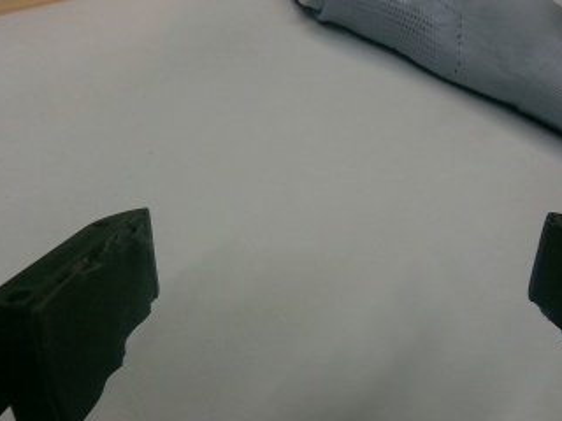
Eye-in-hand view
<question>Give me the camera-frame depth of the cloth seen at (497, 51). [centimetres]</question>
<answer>Roughly 24.7 centimetres.</answer>
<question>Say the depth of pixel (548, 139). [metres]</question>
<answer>Maybe 0.239 metres.</answer>
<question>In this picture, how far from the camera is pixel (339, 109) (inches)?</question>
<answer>Somewhere near 10.0 inches.</answer>
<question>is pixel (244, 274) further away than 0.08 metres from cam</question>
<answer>Yes.</answer>
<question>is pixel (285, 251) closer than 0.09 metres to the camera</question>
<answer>No.</answer>
